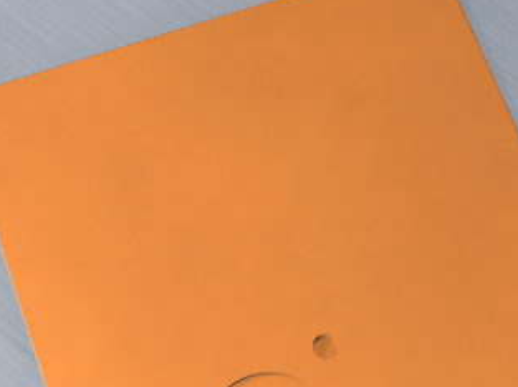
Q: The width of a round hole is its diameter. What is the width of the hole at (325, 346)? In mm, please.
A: 9
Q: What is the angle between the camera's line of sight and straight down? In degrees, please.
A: 22
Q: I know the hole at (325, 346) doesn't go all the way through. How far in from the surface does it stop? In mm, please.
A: 7
